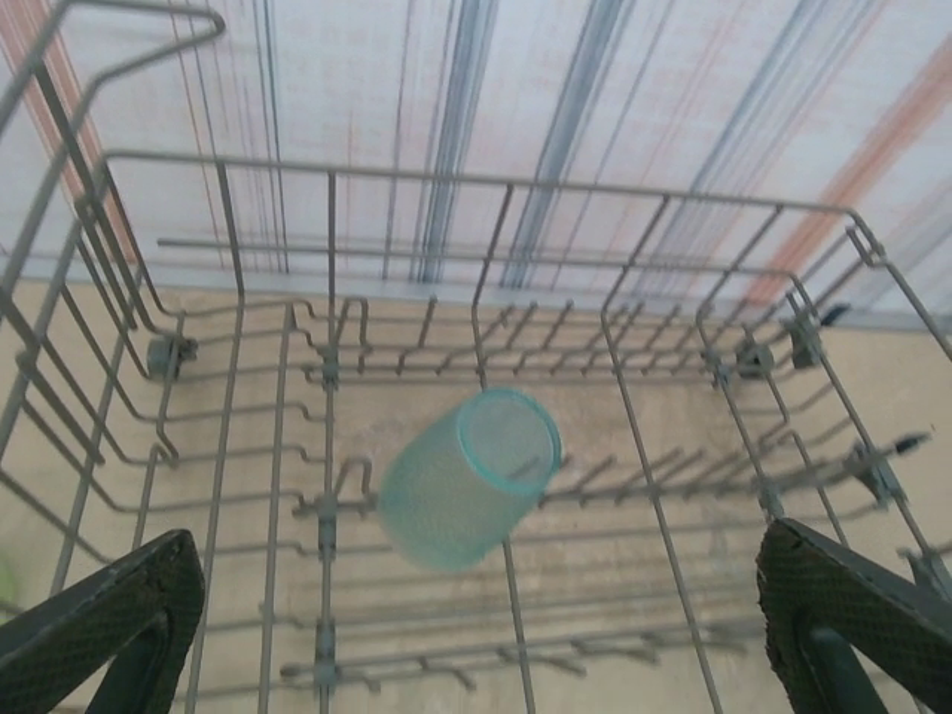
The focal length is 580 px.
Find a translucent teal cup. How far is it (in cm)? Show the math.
Position in the image: (464, 482)
Edge pixels: (424, 433), (514, 524)
Span in pixels = sqrt((514 - 424)**2 + (524 - 433)**2) = 128 px
True span ~ 6.3 cm
Distance = focal length * true span / span in pixels = 580 * 6.3 / 128 = 28.5 cm
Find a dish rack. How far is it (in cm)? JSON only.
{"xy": [240, 417], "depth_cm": 41.0}
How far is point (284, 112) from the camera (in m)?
0.403
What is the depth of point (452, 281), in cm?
54.6
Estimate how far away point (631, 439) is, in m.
0.463
